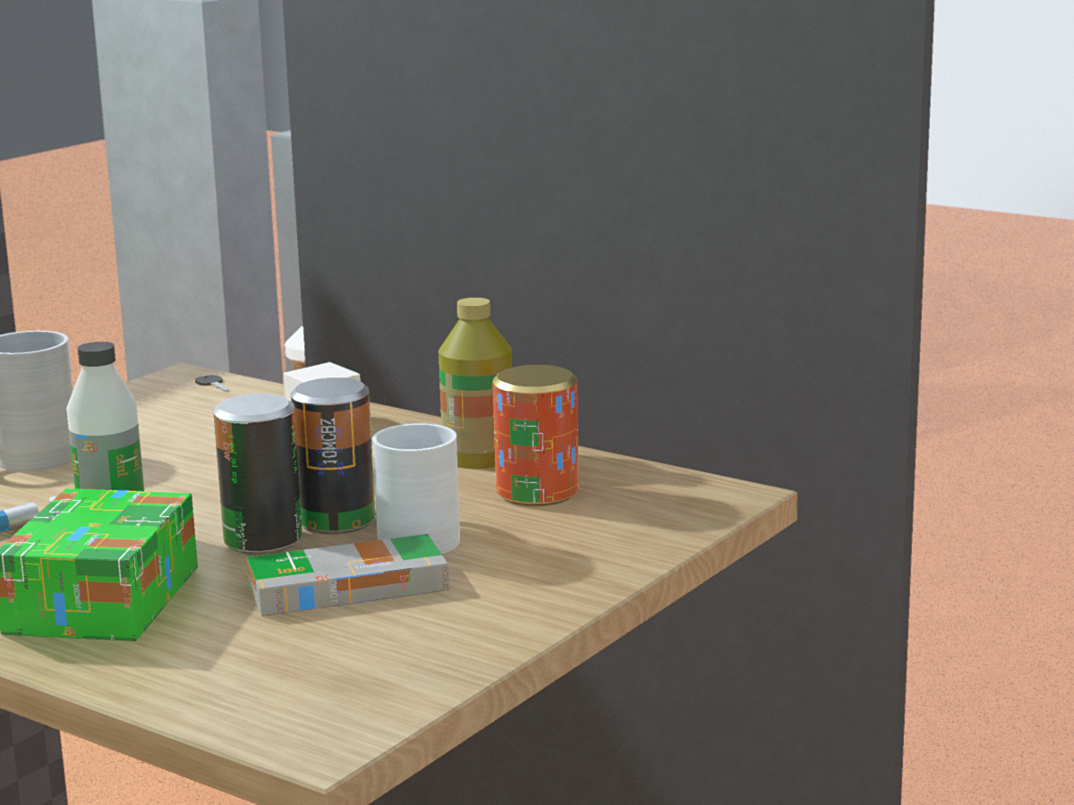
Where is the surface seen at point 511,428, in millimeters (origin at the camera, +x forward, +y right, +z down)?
(1650, -22, 23)

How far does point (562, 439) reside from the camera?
5.430ft

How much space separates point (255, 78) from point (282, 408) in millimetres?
2342

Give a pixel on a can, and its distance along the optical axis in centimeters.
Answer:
(334, 454), 159.1 centimeters

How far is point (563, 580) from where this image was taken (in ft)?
4.96

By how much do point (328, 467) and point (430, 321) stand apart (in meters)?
0.60

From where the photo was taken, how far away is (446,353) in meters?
1.75

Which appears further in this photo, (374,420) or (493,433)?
(374,420)

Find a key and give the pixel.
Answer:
(211, 381)

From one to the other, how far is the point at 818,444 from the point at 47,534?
80.4 centimetres

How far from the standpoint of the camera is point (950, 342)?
15.138ft

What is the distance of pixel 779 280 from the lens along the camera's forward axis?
189.0 centimetres

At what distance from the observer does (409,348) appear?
7.216 feet

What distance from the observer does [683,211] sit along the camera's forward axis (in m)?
1.93

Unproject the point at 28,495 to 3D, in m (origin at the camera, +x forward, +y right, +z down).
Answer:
(1.725, -0.461, 0.084)

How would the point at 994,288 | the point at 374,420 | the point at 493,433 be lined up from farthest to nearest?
1. the point at 994,288
2. the point at 374,420
3. the point at 493,433

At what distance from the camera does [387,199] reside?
215.9 cm

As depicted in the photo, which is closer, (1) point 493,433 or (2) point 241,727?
(2) point 241,727

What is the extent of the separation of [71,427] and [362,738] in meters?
0.46
